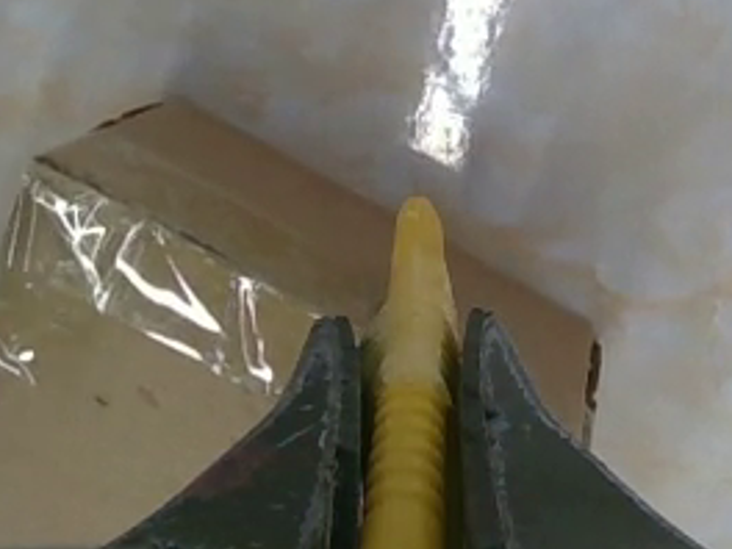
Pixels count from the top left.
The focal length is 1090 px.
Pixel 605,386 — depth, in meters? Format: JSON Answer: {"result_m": 0.247}
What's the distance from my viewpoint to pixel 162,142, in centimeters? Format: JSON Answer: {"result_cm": 22.7}
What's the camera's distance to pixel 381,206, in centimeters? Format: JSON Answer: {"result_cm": 24.6}
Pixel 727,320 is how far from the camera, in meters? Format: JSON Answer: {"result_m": 0.236}
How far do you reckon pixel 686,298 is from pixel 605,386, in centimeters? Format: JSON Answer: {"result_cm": 2.8}
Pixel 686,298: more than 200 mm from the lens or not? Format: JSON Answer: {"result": true}
